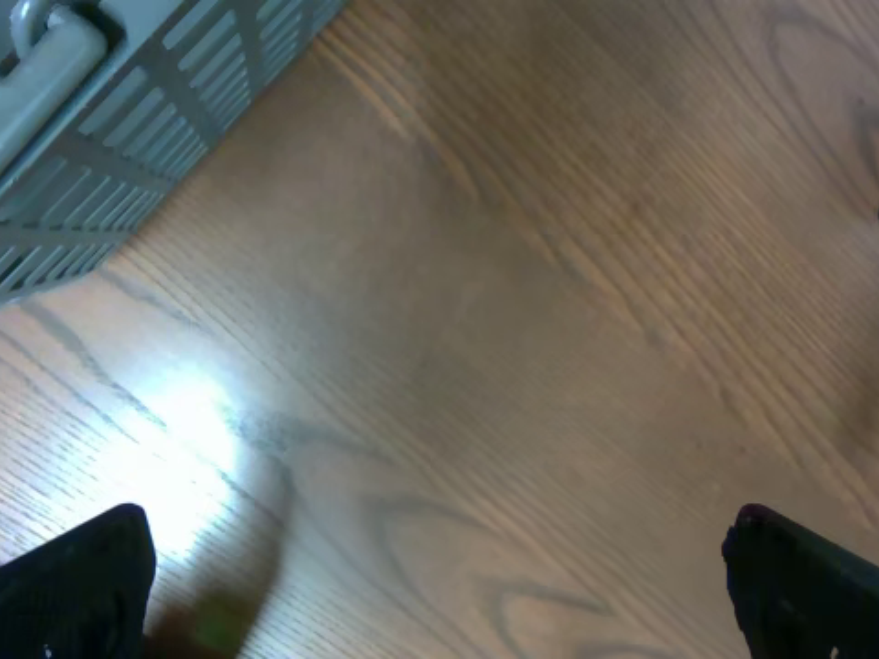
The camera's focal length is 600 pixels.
Distance from the fingertips to the basket seen at x=63, y=165: 6.4 inches.
